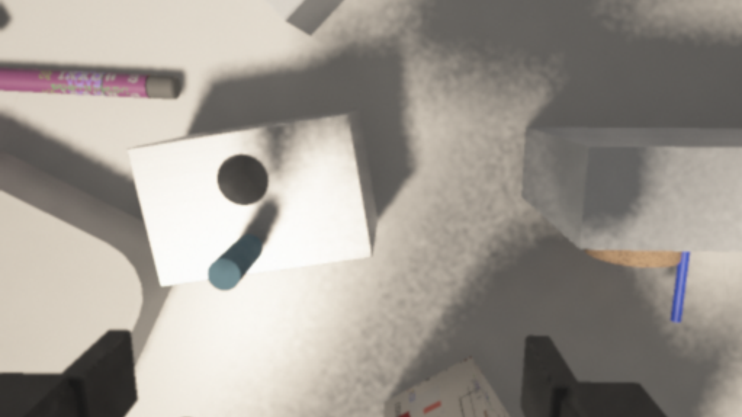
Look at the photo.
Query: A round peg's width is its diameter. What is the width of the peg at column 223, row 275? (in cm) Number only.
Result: 1
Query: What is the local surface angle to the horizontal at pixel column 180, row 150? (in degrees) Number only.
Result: 0
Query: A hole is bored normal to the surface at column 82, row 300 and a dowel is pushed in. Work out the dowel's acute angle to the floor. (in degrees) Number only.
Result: 90
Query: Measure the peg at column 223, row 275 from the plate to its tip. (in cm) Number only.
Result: 3
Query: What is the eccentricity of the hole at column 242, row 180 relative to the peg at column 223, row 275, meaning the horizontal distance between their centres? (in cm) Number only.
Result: 3
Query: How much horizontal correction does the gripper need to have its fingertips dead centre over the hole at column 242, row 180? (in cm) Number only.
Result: 6
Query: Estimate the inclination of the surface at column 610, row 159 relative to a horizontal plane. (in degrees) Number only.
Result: 0
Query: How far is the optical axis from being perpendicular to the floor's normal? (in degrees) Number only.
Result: 77
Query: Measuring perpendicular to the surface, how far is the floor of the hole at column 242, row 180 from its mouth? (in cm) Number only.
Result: 4
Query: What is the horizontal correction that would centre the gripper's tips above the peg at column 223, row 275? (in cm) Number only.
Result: 4
